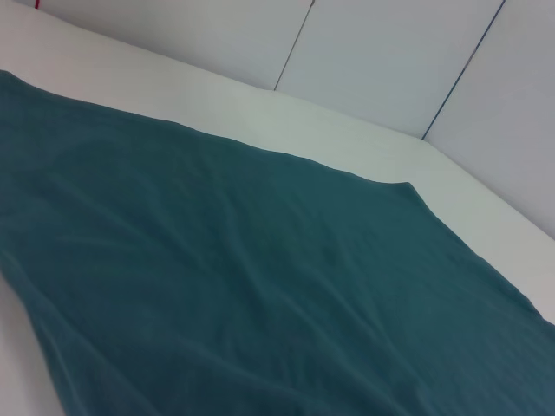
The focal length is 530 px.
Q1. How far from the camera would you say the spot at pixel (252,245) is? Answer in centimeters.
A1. 41.6

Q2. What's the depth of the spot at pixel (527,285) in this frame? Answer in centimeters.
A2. 61.2

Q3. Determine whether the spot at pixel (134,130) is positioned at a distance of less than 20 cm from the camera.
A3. No.

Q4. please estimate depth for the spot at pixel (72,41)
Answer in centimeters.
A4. 68.6

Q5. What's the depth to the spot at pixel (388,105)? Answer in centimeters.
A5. 102.9

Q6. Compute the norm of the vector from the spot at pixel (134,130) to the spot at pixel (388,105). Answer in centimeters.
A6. 64.0

